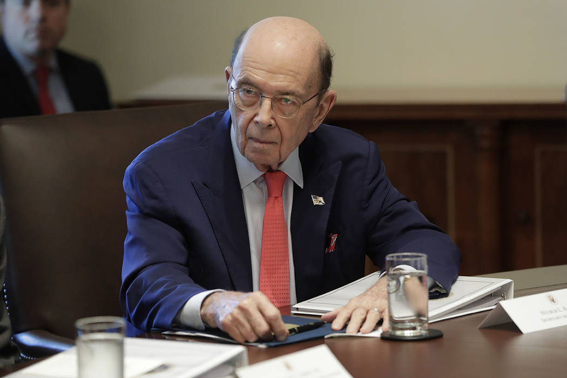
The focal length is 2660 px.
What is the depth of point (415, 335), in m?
4.585
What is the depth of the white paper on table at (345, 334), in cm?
460.6
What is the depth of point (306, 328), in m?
4.625
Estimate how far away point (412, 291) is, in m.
4.588
